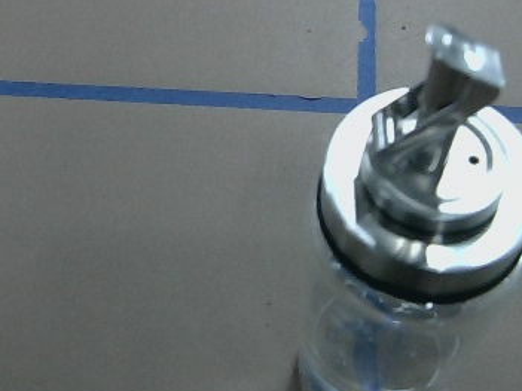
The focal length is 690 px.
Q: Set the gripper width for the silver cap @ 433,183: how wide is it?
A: 5.0 cm.
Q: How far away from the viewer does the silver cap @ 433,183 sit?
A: 15.0 cm.
